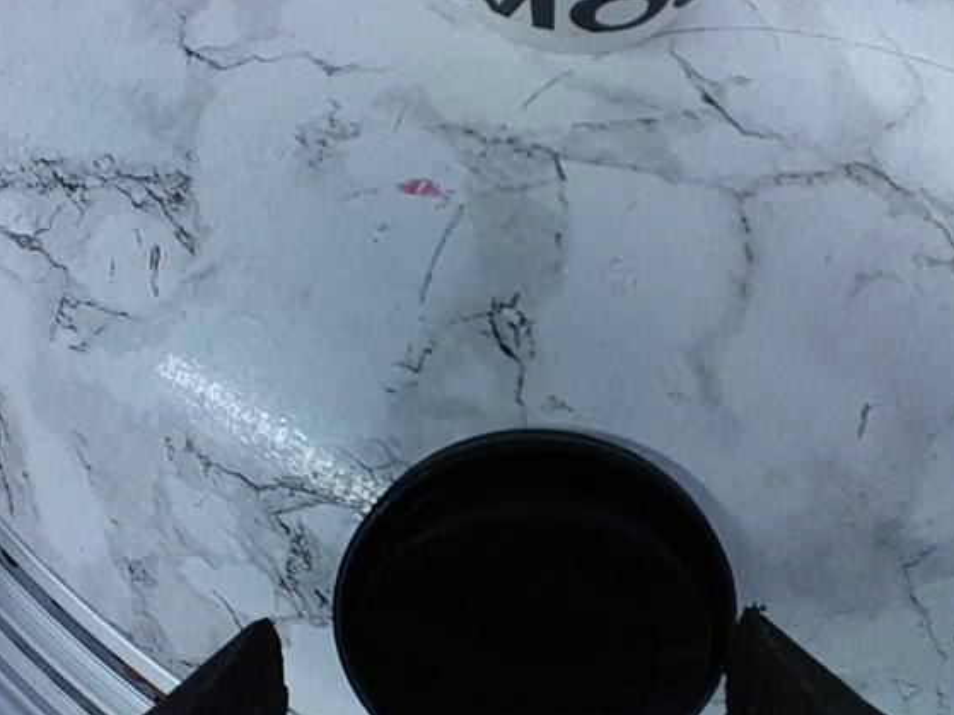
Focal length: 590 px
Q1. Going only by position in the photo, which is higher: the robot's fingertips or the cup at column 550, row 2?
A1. The cup at column 550, row 2

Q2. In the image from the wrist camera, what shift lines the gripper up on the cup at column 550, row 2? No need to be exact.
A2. Right 0.01 m and up 0.10 m

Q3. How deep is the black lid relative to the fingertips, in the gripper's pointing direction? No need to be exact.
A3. About 0.01 m

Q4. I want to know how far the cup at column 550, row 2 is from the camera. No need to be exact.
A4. About 0.09 m

